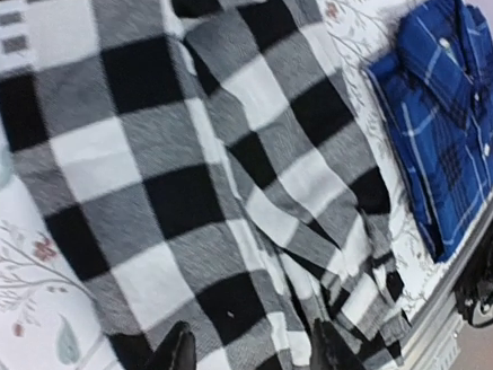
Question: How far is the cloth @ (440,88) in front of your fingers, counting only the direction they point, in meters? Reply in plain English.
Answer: Counting only the direction the gripper points, the cloth @ (440,88) is ahead of the jaw tips by 0.265 m.

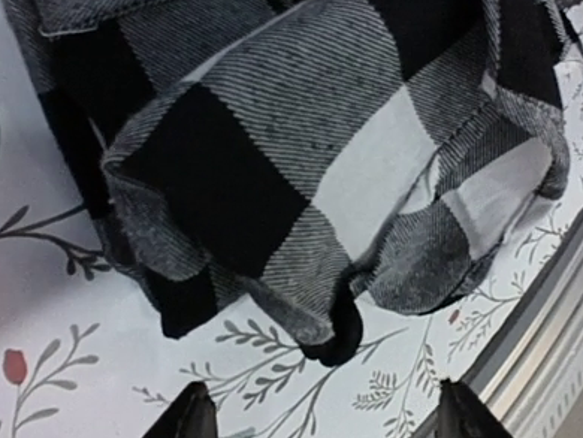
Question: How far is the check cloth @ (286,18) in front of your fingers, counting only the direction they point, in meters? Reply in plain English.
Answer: Counting only the direction the gripper points, the check cloth @ (286,18) is ahead of the jaw tips by 0.045 m.

